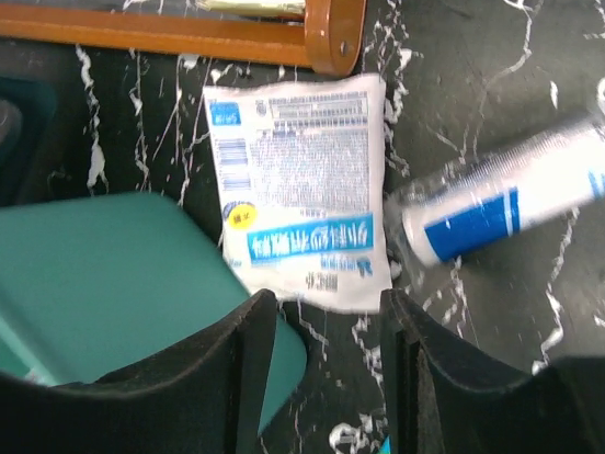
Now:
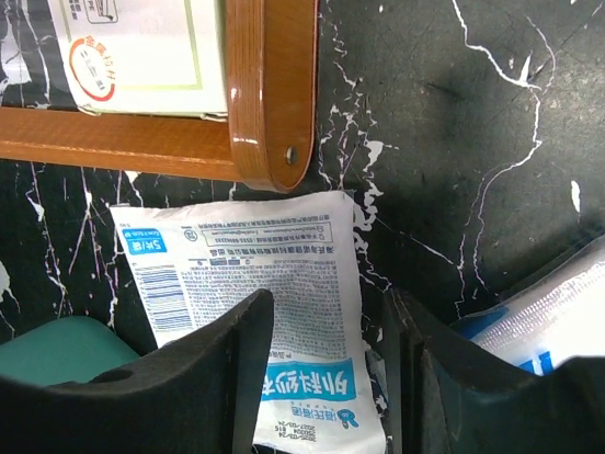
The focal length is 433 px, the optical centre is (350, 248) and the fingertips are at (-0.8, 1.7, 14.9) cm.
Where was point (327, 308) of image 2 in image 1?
[358, 168]
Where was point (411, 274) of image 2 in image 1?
[424, 157]
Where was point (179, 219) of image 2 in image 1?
[255, 96]
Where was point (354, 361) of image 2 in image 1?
[374, 214]
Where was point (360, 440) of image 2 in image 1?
[372, 288]
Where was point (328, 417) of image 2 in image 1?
[349, 266]
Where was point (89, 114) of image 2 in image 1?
[203, 9]
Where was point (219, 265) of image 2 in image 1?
[279, 136]
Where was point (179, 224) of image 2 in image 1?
[254, 99]
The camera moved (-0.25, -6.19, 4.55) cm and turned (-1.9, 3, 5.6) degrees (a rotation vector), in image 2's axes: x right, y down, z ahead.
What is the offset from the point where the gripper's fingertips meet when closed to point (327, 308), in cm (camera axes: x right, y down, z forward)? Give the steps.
Same point in image 1: (358, 168)
Lens distortion: small
Corrected for the turn = (358, 168) rotated by (1.9, -3, -5.6) degrees = (327, 154)
Shift in y = 154 - 308 = -154 px
Pixels from centre = 154 - 248 = -94 px
Depth = (focal length × move down - pixels from centre × move ahead) / shift = (433 × (-6.19) - (-94) × 4.55) / (-154) = (-2680.27 - (-427.7)) / (-154) = -2252.57 / (-154) = 14.6 cm
Right of the camera = (x - centre x) × depth / focal length = (327 - 350) × 14.6 / 433 = -0.8 cm
Down from the camera = (y - centre y) × depth / focal length = (308 - 248) × 14.6 / 433 = 2.0 cm
Offset = (right, down, depth) - fingertips = (-0.8, 2.0, 14.6) - (-0.8, 1.7, 14.9) = (0.0, 0.3, -0.3) cm
Would closing now pinch that exact spot? yes
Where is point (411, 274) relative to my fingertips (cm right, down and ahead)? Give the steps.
Same point in image 1: (424, 157)
Lens distortion: small
Corrected for the turn = (424, 157) rotated by (1.9, -3, -5.6) degrees = (391, 137)
Shift in y = 137 - 274 = -137 px
Pixels from centre = 137 - 248 = -111 px
Depth = (focal length × move down - pixels from centre × move ahead) / shift = (433 × (-6.19) - (-111) × 4.55) / (-137) = (-2680.27 - (-505.05)) / (-137) = -2175.22 / (-137) = 15.9 cm
Right of the camera = (x - centre x) × depth / focal length = (411 - 350) × 15.9 / 433 = 2.2 cm
Down from the camera = (y - centre y) × depth / focal length = (274 - 248) × 15.9 / 433 = 1.0 cm
Offset = (right, down, depth) - fingertips = (2.2, 1.0, 15.9) - (-0.8, 1.7, 14.9) = (3.0, -0.7, 1.0) cm
Would closing now pinch that exact spot? maybe
